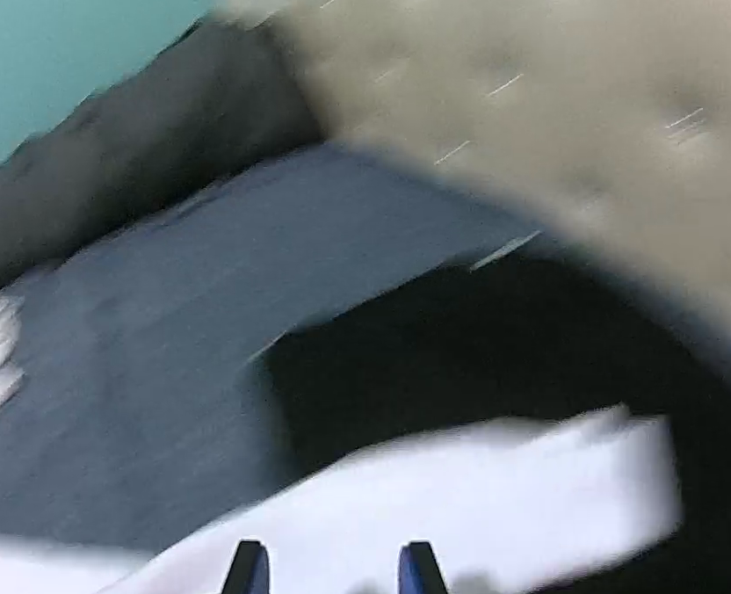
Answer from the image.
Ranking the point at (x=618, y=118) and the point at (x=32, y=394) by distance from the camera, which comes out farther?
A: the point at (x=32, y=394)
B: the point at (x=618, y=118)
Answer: A
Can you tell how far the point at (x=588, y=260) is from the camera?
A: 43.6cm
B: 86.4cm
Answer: A
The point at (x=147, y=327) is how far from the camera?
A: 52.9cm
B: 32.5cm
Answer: A
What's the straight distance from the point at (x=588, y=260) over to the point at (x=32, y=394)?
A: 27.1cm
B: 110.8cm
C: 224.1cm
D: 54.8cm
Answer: D
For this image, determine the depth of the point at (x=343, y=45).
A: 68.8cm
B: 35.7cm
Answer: A
